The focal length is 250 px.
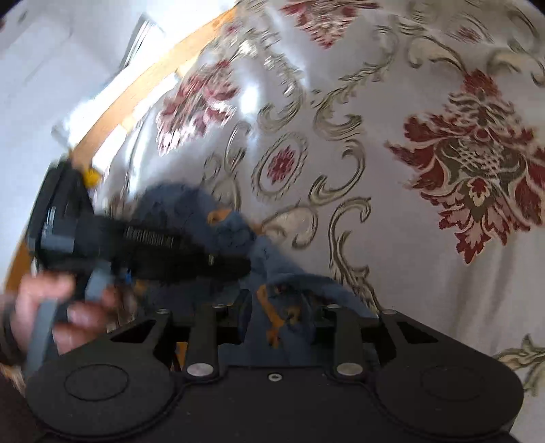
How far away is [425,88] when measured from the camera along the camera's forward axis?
0.652ft

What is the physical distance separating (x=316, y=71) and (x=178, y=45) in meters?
0.407

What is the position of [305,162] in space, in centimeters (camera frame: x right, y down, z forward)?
(3.0, -7.4, 25.2)

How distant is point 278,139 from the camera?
29.0cm

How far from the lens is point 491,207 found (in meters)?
0.120

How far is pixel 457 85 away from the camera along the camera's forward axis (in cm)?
17.3

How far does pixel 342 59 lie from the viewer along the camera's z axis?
0.265 meters

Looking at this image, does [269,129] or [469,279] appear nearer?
[469,279]

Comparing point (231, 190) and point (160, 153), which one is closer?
point (231, 190)

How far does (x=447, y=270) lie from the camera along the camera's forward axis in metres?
0.126

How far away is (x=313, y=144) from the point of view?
25.5 cm

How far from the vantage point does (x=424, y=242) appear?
0.144m

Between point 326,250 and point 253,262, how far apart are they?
0.204ft

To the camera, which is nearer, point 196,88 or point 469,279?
point 469,279

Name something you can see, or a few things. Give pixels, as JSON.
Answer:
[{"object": "pants", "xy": [269, 273]}, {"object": "pale wall", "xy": [51, 68]}]

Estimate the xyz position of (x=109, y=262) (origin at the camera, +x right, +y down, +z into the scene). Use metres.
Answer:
(-0.121, 0.020, 0.157)

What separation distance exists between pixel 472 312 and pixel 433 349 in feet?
0.258

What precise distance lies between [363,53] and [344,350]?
0.325m
